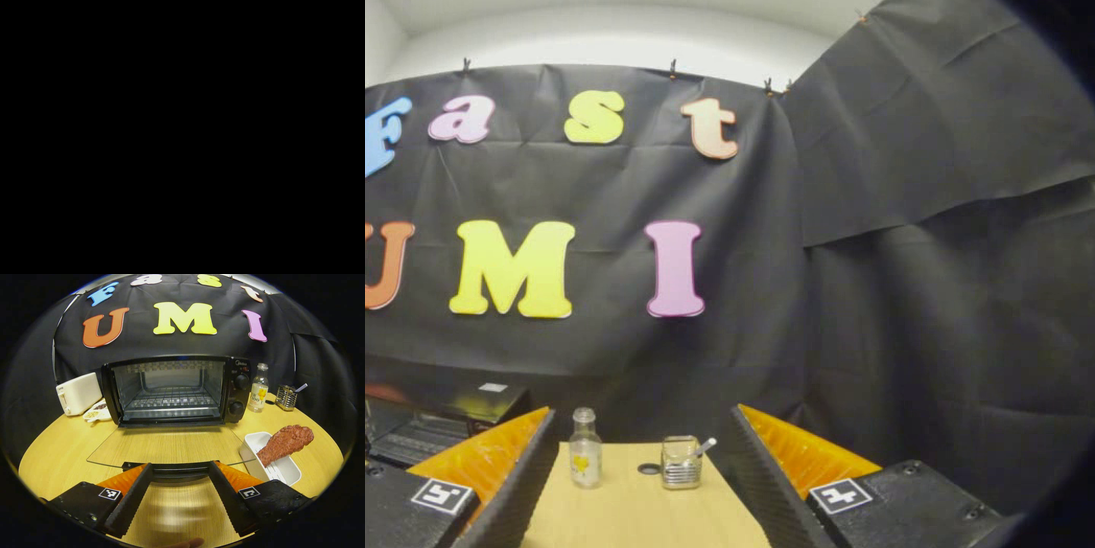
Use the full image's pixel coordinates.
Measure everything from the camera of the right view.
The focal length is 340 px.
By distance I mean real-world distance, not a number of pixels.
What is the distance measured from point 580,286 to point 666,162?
501mm

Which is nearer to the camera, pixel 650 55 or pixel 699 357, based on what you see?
pixel 699 357

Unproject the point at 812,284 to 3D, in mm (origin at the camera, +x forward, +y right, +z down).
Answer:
(1020, 258, 37)

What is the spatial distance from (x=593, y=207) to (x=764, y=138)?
0.664m

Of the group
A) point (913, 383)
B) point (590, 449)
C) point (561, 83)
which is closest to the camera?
point (590, 449)

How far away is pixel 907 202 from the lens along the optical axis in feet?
2.299

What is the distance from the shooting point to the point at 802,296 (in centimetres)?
104.0

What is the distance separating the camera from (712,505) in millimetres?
484

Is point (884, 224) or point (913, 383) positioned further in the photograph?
point (884, 224)

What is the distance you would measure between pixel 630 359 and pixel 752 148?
848mm

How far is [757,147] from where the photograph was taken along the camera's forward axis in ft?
3.560

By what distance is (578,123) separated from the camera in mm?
892

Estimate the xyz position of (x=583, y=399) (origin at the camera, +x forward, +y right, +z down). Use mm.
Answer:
(786, -377, 388)

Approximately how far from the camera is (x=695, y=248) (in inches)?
37.91

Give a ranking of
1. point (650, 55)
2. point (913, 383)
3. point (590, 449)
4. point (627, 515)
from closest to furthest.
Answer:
1. point (627, 515)
2. point (590, 449)
3. point (913, 383)
4. point (650, 55)

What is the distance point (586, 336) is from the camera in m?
0.817

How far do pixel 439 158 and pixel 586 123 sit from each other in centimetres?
50.5

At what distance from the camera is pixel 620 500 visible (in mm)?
467

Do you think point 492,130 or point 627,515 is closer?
point 627,515

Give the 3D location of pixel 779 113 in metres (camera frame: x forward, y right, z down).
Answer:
(1.169, 0.231, -0.695)

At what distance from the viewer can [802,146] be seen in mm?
1094

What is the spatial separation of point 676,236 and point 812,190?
47.0 centimetres

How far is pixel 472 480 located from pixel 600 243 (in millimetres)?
869
